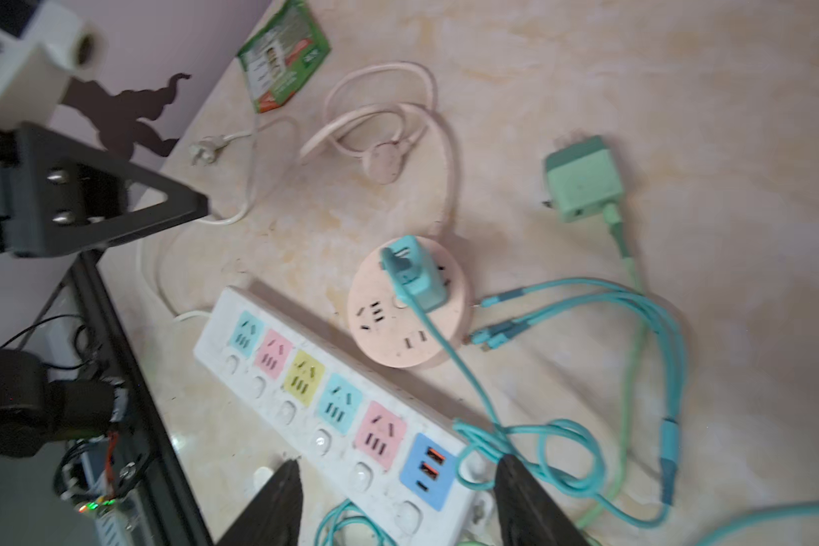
To widen the gap between the white power strip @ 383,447 and the green plug @ 586,185 by moving only the green plug @ 586,185, should it be shoved left or right in the image?
Answer: Right.
If the white power strip were pushed straight away from the green plug @ 586,185, which way would it move from the camera's view, right or left?
Answer: Left.
